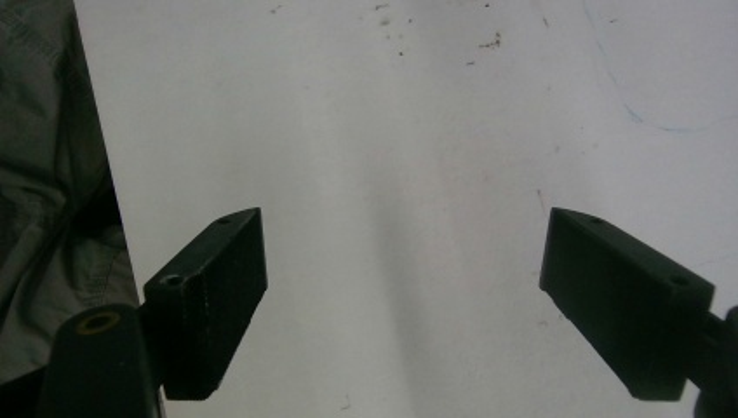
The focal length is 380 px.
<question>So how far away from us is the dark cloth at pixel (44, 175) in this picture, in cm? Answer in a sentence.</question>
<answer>The dark cloth at pixel (44, 175) has a depth from the camera of 37.1cm.</answer>
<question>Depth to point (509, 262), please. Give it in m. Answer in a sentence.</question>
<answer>Measured from the camera, point (509, 262) is 0.209m away.</answer>
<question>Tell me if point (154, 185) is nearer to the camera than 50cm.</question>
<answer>yep</answer>
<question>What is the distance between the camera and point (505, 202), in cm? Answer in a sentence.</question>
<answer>Point (505, 202) appears at a camera distance of 21.2cm.</answer>
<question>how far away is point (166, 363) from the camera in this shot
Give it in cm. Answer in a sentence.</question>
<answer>From the lens, point (166, 363) is about 6.7cm away.</answer>
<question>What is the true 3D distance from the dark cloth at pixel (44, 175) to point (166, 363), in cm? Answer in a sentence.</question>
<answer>The 3D distance between the dark cloth at pixel (44, 175) and point (166, 363) comes to 42.0cm.</answer>
